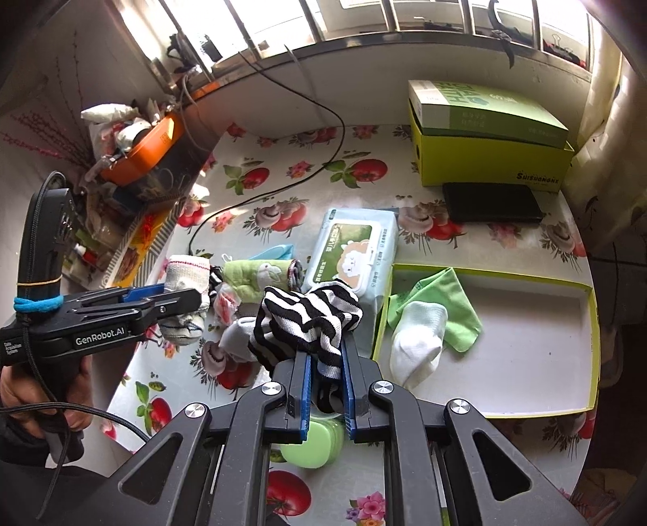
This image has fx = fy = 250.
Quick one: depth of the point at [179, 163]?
Approx. 57.4cm.
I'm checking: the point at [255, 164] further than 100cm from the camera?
Nope.
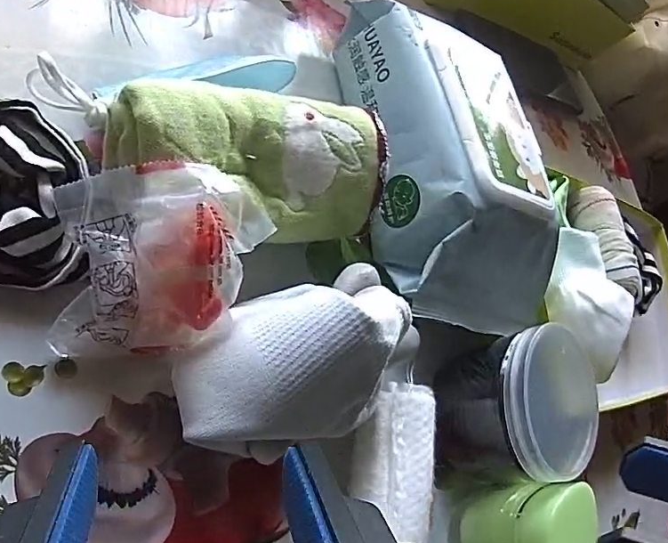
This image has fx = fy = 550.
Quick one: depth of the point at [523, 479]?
Approx. 22.7cm.
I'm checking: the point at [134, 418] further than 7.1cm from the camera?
Yep.
